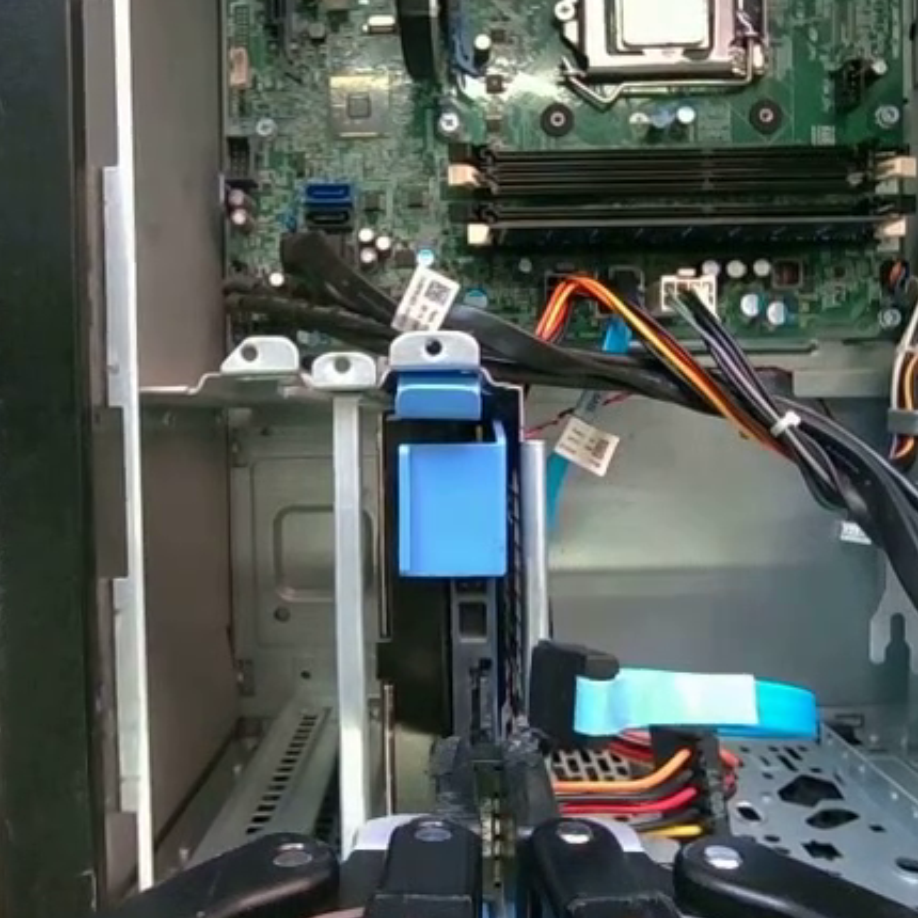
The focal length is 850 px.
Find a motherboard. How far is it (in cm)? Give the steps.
Location: (656, 107)
Opposite edges: (229, 132), (904, 132)
Apparent span = 904 − 229 = 675 px
Real span ≈ 24.1 cm
Distance from the camera = focal length × real span / apparent span = 850 × 24.1 / 675 = 30.3 cm
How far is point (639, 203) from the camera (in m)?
0.295
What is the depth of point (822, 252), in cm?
30.1
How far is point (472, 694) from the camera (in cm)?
17.0
